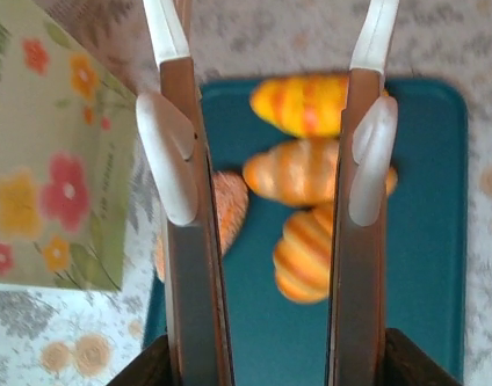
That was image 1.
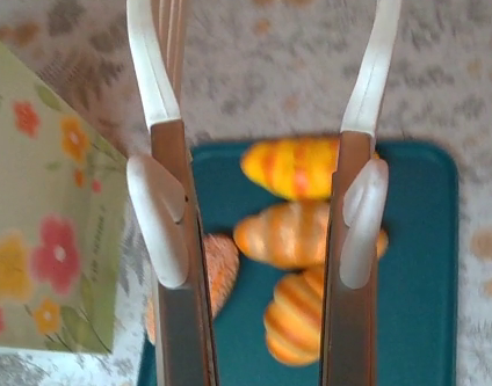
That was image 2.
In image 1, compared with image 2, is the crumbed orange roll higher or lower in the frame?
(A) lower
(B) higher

B

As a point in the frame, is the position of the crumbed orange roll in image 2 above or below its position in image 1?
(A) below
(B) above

A

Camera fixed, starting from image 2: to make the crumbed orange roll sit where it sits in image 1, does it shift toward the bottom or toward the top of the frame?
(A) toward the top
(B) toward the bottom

A

